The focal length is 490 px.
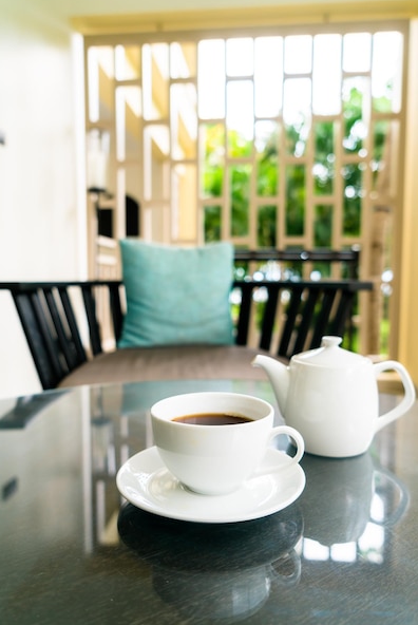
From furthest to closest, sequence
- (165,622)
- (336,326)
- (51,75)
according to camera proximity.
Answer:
(51,75) → (336,326) → (165,622)

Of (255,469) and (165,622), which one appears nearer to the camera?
(165,622)

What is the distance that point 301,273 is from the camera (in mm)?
3528

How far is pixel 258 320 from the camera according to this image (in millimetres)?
4431

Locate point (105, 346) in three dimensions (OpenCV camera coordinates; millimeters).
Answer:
(-747, 247, 3525)

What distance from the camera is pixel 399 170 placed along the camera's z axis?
9.97 ft

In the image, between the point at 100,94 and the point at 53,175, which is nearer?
the point at 53,175

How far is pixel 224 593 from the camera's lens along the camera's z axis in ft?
1.00

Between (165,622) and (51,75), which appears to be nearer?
(165,622)

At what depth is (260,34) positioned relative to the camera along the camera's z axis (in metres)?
3.05

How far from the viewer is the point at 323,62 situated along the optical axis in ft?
9.91

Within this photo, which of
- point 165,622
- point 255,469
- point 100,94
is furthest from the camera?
point 100,94

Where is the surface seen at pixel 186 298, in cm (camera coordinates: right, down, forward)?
(-8, -5, 167)

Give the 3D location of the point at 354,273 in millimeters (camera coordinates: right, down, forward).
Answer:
(752, -200, 2535)

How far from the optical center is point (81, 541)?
371 millimetres

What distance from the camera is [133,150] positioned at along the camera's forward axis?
5529 millimetres

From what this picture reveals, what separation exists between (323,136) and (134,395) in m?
4.25

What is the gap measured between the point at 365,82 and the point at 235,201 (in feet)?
8.39

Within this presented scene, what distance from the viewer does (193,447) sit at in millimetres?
382

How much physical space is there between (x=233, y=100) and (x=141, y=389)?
2.68 m

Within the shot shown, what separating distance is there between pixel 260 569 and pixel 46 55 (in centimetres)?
314

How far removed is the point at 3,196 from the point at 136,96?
70.9 inches

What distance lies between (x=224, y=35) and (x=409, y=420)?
9.97 feet
